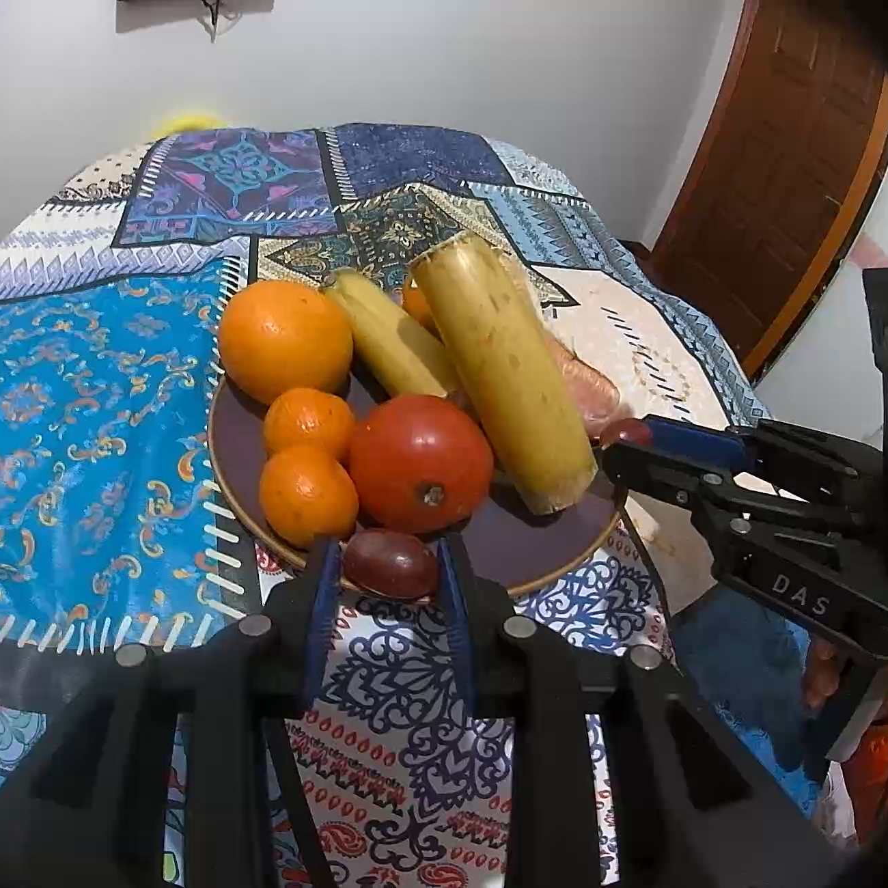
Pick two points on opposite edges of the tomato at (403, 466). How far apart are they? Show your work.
True span ≈ 4.6 cm
Edge pixels: (355, 484), (485, 438)
Span in pixels = √((485 - 355)² + (484 - 438)²) = 138 px
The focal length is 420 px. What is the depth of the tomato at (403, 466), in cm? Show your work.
Depth = focal length · true span / span in pixels = 420 · 4.6 / 138 = 14.0 cm
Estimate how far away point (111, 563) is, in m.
0.13
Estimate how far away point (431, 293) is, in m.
0.14
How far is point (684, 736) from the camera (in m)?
0.04
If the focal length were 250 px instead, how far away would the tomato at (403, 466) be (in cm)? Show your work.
Depth = focal length · true span / span in pixels = 250 · 4.6 / 138 = 8.3 cm
